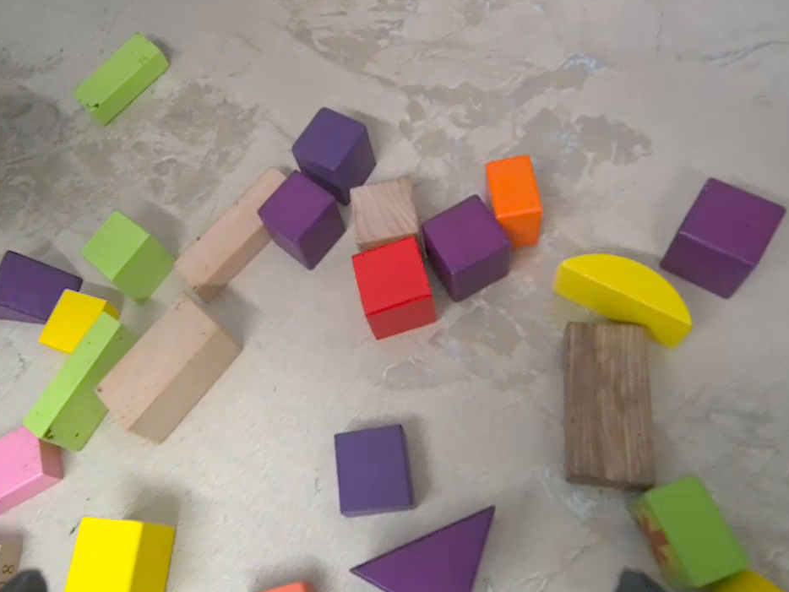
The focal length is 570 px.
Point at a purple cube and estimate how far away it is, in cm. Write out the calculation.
Location: (371, 472)
Edge pixels: (337, 474), (410, 465)
Apparent size = √((410 − 337)² + (474 − 465)²) = 74 px
Physical size ≈ 3.0 cm
Depth = focal length × physical size / apparent size = 570 × 3.0 / 74 = 23.1 cm
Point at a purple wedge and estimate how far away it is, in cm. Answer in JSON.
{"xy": [433, 565], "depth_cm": 20.3}
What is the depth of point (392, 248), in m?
0.259
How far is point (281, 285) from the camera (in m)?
0.301
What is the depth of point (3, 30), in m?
0.465
